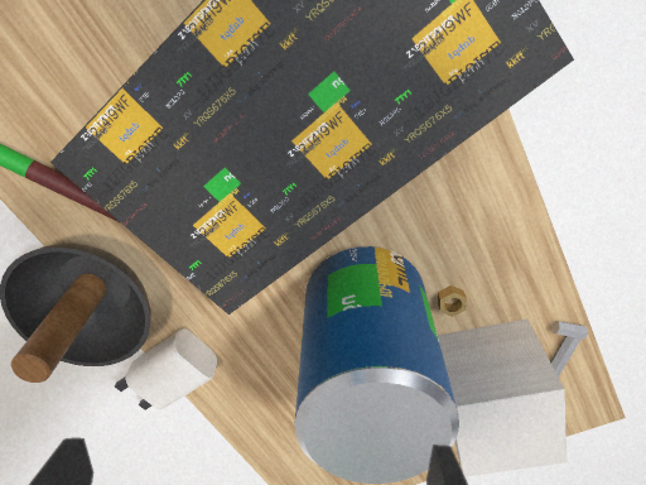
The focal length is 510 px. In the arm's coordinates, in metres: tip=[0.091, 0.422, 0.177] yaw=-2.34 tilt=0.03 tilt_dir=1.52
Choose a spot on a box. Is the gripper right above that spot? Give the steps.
Box: at (298, 123)
Where the gripper would land: (304, 160)
Error right in the image: about -0.003 m
Error up in the image: about 0.018 m
Image right, in the arm's axes = (cos(yaw), sin(yaw)) = (cos(-2.34), sin(-2.34)) = (-0.696, -0.718)
Image up, in the arm's axes = (-sin(yaw), cos(yaw)) = (0.718, -0.696)
Move = error right * image right + error up * image up = -0.003 * (-0.696, -0.718) + 0.018 * (0.718, -0.696) = (0.015, -0.010) m
New position = tip + move = (0.091, 0.422) + (0.015, -0.010) = (0.106, 0.412) m
Distance to move = sqrt(0.015^2 + (-0.010)^2) = 0.018 m
Lined up (within 0.02 m)? 0.018 < 0.02, so yes
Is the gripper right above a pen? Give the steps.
Pen: at (47, 178)
Where the gripper would land: (304, 160)
Error right in the image: about -0.141 m
Error up in the image: about -0.024 m
Image right, in the arm's axes = (cos(yaw), sin(yaw)) = (cos(-2.34), sin(-2.34)) = (-0.696, -0.718)
Image up, in the arm's axes = (-sin(yaw), cos(yaw)) = (0.718, -0.696)
Move = error right * image right + error up * image up = -0.141 * (-0.696, -0.718) + (-0.024) * (0.718, -0.696) = (0.081, 0.118) m
New position = tip + move = (0.091, 0.422) + (0.081, 0.118) = (0.172, 0.540) m
Distance to move = sqrt(0.081^2 + 0.118^2) = 0.143 m
Lined up (within 0.02 m)? 0.143 >= 0.02, so no
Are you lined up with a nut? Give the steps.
Nut: at (452, 307)
Where the gripper would land: (304, 160)
Error right in the image: about 0.092 m
Error up in the image: about -0.106 m
Image right, in the arm's axes = (cos(yaw), sin(yaw)) = (cos(-2.34), sin(-2.34)) = (-0.696, -0.718)
Image up, in the arm's axes = (-sin(yaw), cos(yaw)) = (0.718, -0.696)
Move = error right * image right + error up * image up = 0.092 * (-0.696, -0.718) + (-0.106) * (0.718, -0.696) = (-0.140, 0.008) m
New position = tip + move = (0.091, 0.422) + (-0.140, 0.008) = (-0.049, 0.430) m
Distance to move = sqrt((-0.140)^2 + 0.008^2) = 0.140 m
Lined up (within 0.02 m)? 0.140 >= 0.02, so no
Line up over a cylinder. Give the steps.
Cylinder: at (58, 330)
Where the gripper would land: (304, 160)
Error right in the image: about -0.129 m
Error up in the image: about -0.091 m
Image right, in the arm's axes = (cos(yaw), sin(yaw)) = (cos(-2.34), sin(-2.34)) = (-0.696, -0.718)
Image up, in the arm's axes = (-sin(yaw), cos(yaw)) = (0.718, -0.696)
Move = error right * image right + error up * image up = -0.129 * (-0.696, -0.718) + (-0.091) * (0.718, -0.696) = (0.024, 0.156) m
New position = tip + move = (0.091, 0.422) + (0.024, 0.156) = (0.115, 0.578) m
Distance to move = sqrt(0.024^2 + 0.156^2) = 0.158 m
Already lined up (within 0.02 m)? 0.158 >= 0.02, so no
